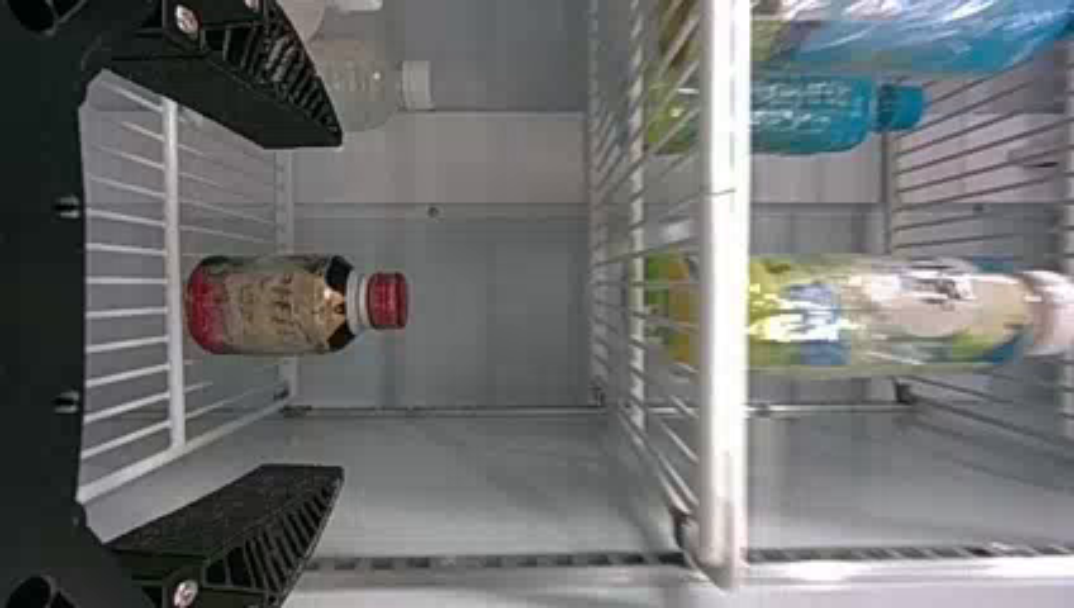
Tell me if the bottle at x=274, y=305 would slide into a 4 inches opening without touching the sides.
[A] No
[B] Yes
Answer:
[B] Yes
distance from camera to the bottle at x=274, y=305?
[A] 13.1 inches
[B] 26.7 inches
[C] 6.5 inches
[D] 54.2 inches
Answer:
[A] 13.1 inches
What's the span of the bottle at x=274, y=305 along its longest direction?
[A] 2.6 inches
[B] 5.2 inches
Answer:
[B] 5.2 inches
